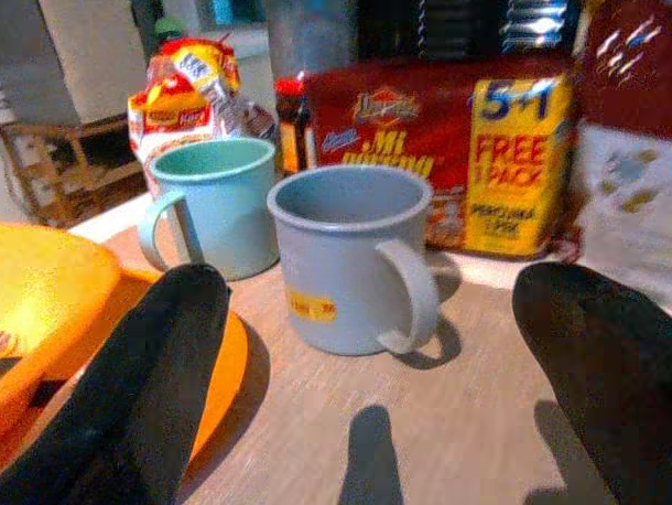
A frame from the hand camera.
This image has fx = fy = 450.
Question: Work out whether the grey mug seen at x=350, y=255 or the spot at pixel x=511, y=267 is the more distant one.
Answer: It would be the spot at pixel x=511, y=267.

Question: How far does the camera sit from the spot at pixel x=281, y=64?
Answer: Approximately 42.7 centimetres.

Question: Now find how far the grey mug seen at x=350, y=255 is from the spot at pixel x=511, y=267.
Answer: roughly 14.3 centimetres

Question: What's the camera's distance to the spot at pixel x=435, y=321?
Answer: It's 20.4 centimetres away.

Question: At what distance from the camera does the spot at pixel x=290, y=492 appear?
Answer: It's 17.3 centimetres away.

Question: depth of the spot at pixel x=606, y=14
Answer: Roughly 22.5 centimetres from the viewpoint.

